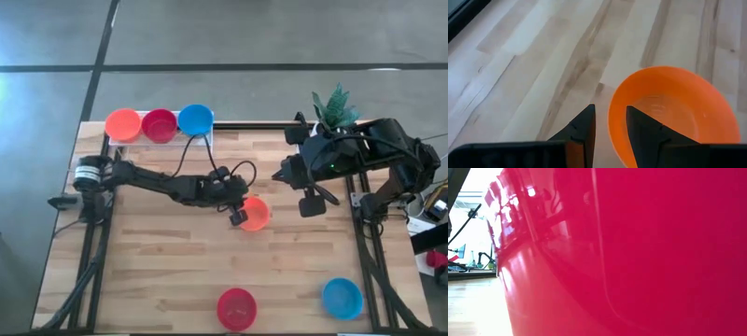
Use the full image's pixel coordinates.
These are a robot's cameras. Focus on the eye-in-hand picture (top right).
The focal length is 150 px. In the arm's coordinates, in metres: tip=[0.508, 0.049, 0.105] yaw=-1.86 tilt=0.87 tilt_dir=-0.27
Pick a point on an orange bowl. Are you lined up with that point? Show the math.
Orange bowl: at (672, 114)
Going straight down, the gripper lands at: (610, 126)
Error right in the image ≈ 0.078 m
Error up in the image ≈ 0.023 m
Image right, in the arm's axes = (cos(yaw), sin(yaw)) = (cos(-1.86), sin(-1.86)) = (-0.285, -0.958)
Image up, in the arm's axes = (-sin(yaw), cos(yaw)) = (0.958, -0.285)
Move = error right · image right + error up · image up = 0.078 · (-0.285, -0.958) + 0.023 · (0.958, -0.285) = (0.000, -0.081) m
New position = tip + move = (0.508, 0.049) + (0.000, -0.081) = (0.508, -0.032) m
Distance to move = √(0.000² + (-0.081)²) = 0.081 m
Lined up (within 0.02 m)? 0.081 ≥ 0.02, so no
